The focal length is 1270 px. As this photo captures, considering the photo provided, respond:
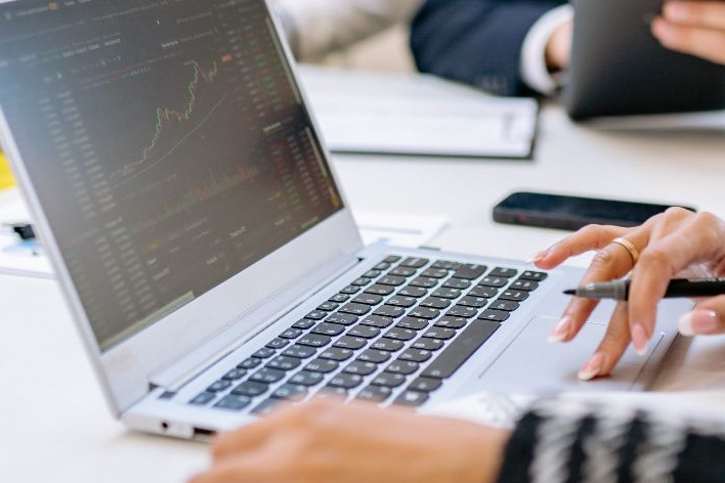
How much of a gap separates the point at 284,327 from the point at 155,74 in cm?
17

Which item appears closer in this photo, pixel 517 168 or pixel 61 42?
pixel 61 42

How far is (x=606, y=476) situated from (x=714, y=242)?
0.33 m

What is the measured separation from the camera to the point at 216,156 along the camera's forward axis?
80 cm

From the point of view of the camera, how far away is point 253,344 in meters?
0.73

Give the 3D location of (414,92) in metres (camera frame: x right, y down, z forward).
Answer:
(0.06, -0.19, 1.58)

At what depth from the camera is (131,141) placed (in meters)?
0.73

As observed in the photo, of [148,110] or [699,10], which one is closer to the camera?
[148,110]

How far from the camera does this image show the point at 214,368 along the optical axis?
2.31 ft

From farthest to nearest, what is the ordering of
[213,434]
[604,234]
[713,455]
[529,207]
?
[529,207] > [604,234] > [213,434] > [713,455]

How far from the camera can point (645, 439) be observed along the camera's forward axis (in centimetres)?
48

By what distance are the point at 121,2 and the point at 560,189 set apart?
0.51 metres

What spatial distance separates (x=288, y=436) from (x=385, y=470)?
1.8 inches

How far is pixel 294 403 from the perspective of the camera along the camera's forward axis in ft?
1.82

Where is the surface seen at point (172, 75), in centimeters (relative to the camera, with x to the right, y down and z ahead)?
(-12, -10, 78)

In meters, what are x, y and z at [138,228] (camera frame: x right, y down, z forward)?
(-0.12, -0.01, 0.71)

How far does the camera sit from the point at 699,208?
1073mm

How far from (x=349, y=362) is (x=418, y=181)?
50 centimetres

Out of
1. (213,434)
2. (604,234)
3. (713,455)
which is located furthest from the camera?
(604,234)

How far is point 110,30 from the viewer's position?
29.2 inches

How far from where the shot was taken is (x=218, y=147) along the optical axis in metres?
0.80

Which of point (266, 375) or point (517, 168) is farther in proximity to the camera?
point (517, 168)

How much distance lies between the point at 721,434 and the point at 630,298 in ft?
0.76
